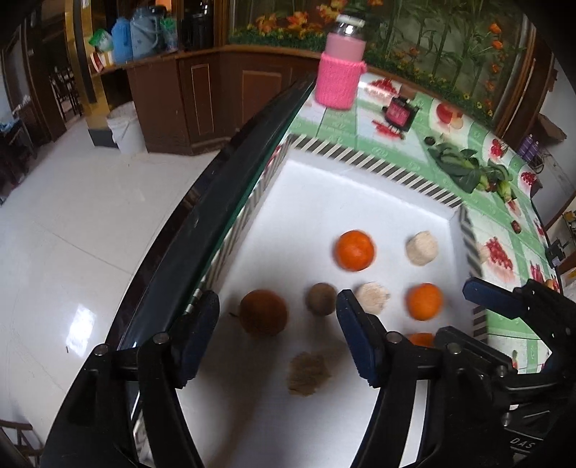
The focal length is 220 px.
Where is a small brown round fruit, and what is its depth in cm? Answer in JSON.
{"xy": [321, 299], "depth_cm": 13.9}
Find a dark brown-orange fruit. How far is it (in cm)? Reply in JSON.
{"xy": [264, 317], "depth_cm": 12.9}
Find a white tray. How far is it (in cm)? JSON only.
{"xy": [324, 187], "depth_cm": 22.2}
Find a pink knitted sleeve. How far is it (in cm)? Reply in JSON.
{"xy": [340, 77], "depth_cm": 29.6}
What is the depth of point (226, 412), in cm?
10.5
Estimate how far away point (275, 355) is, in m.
0.13
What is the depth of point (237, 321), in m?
0.14
